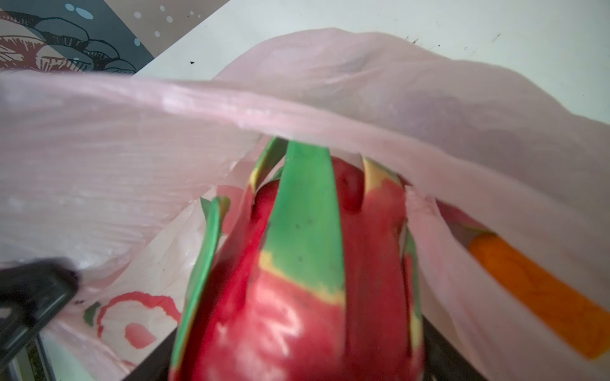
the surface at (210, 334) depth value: 5.7 cm.
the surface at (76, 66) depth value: 30.3 cm.
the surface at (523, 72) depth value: 22.7 cm.
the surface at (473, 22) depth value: 25.1 cm.
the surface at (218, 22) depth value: 30.0 cm.
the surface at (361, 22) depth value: 27.1 cm.
